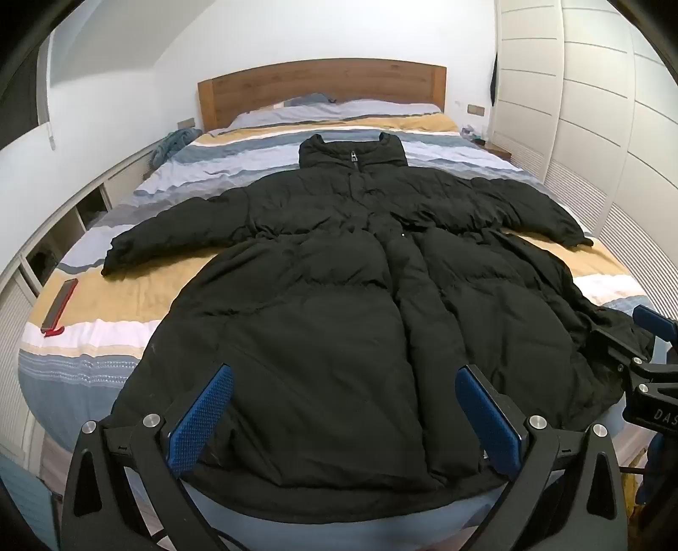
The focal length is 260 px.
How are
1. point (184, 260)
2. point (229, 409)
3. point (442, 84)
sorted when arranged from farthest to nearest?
point (442, 84) → point (184, 260) → point (229, 409)

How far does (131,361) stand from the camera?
0.265 meters

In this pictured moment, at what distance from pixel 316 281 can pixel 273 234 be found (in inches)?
6.14

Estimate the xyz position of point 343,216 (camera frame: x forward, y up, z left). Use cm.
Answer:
(40.1, 11.4, 0.1)

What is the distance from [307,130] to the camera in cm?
123.6

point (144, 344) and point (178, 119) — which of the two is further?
point (178, 119)

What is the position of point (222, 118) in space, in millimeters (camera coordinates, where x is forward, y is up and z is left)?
(1524, 1314, 929)

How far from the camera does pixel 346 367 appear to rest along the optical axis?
0.176 meters

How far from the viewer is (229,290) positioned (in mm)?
273

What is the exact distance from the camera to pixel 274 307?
0.239 metres

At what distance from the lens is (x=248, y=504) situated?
120 millimetres

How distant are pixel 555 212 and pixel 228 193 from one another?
2.490 ft

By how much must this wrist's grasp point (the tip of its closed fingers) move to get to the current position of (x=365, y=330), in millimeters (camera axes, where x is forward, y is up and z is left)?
(73, 2, -17)

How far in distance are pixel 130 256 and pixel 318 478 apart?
482 mm

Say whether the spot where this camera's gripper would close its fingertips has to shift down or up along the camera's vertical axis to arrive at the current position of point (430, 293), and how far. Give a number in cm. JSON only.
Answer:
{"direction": "up", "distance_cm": 3.1}

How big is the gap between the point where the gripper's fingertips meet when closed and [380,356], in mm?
59

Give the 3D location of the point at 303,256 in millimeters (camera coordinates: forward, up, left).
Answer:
(293, 38, 46)

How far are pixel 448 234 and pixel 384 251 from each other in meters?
0.102

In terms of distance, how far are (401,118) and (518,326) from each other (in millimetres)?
1587

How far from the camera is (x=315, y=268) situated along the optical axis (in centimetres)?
27.3

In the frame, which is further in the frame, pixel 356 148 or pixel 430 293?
pixel 356 148

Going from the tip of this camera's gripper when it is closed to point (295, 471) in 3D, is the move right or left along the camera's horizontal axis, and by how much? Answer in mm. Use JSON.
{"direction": "left", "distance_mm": 29}

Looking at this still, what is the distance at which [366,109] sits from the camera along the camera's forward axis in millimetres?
1363

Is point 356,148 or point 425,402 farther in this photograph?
point 356,148

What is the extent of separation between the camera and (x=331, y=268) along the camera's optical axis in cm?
26.9

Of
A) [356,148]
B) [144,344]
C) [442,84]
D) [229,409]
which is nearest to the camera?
[229,409]

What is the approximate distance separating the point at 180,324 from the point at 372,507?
0.778ft
